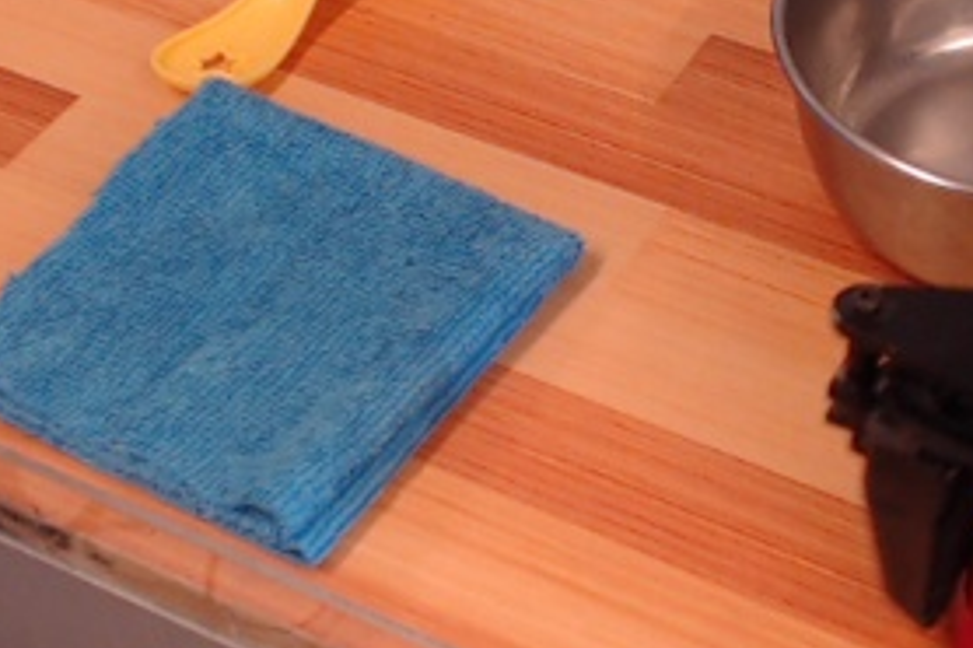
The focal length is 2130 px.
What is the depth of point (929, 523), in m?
0.381
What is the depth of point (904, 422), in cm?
37.4
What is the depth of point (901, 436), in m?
0.373
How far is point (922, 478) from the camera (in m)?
0.374
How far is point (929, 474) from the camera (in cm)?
37.3
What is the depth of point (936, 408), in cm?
37.5
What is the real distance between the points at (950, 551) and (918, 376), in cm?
4.4
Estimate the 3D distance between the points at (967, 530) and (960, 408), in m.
0.041
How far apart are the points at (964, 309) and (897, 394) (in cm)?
1.9
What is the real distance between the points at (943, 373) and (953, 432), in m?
0.018
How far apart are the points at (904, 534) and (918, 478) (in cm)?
1.6
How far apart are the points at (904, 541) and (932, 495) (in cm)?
1.6
